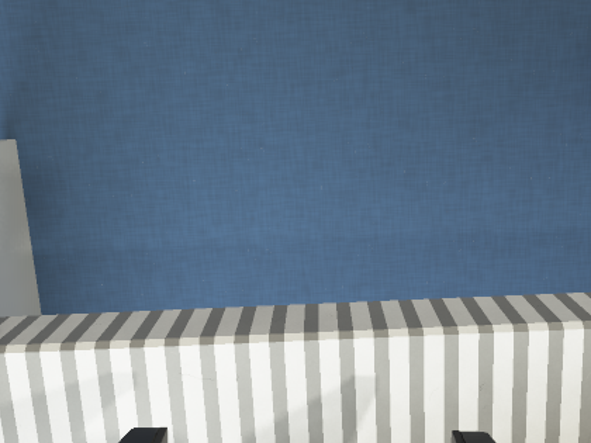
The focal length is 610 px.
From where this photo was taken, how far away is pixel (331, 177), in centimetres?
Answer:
The camera is 91.9 cm from pixel (331, 177).
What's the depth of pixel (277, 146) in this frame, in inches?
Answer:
Pixel (277, 146) sits about 35.9 in away.
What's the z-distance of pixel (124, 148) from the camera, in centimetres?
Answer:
Looks like 92.0 cm.
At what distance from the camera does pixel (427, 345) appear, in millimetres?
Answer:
Roughly 202 mm.
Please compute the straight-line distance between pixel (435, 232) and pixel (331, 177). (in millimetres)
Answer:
Best guess: 182 mm.
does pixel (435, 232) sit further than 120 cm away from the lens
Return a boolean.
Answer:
false
